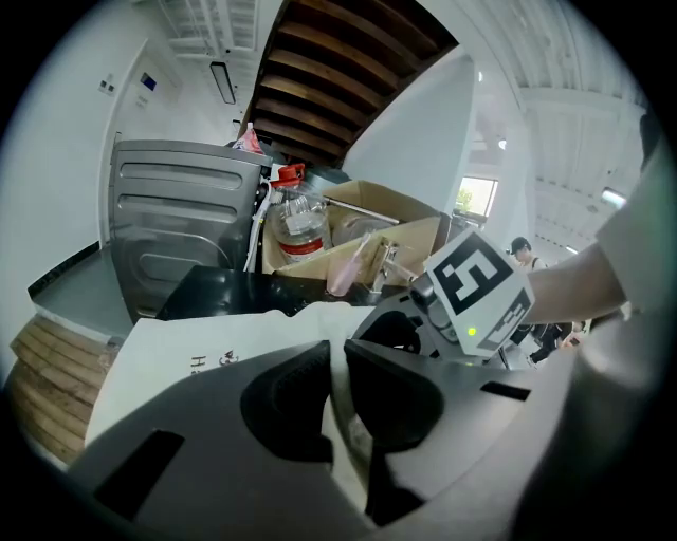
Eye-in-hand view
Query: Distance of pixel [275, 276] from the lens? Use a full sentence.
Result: The z-distance from the camera to pixel [275, 276] is 396 millimetres.
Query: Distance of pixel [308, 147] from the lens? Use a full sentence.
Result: The z-distance from the camera to pixel [308, 147] is 1761 millimetres.
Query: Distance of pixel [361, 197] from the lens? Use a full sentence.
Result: The z-distance from the camera to pixel [361, 197] is 887 millimetres.
